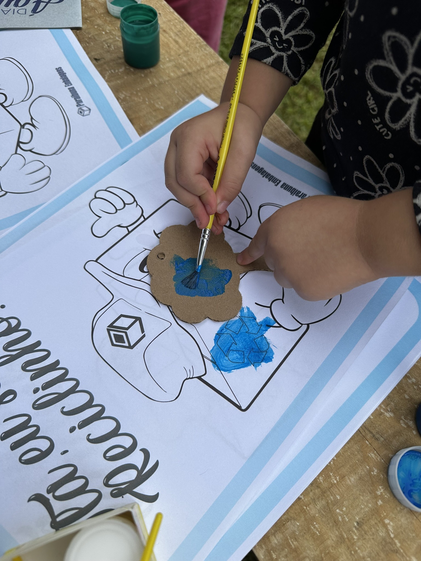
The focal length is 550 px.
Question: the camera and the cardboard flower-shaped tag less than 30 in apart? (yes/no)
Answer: Yes

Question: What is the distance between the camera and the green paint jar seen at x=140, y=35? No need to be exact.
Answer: 17 in

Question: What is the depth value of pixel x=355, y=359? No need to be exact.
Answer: 13 in

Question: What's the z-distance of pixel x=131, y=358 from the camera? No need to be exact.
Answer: 13 in

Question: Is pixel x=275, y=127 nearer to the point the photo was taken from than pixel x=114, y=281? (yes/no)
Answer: No

